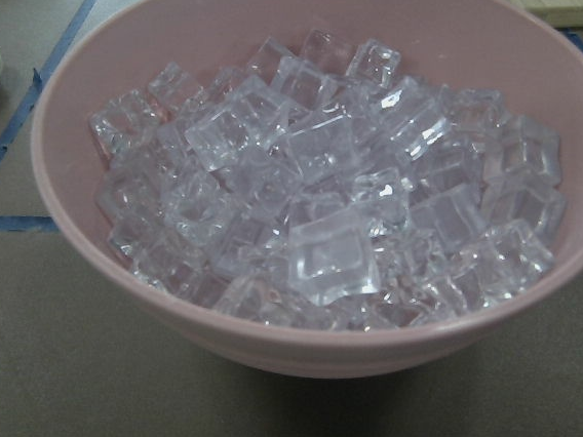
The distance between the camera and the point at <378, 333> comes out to 4.3 inches.
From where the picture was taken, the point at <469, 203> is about 6.8 inches away.
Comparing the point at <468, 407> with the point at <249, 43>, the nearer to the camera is the point at <468, 407>.
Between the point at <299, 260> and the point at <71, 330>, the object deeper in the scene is the point at <71, 330>.
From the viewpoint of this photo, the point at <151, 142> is 7.8 inches away.
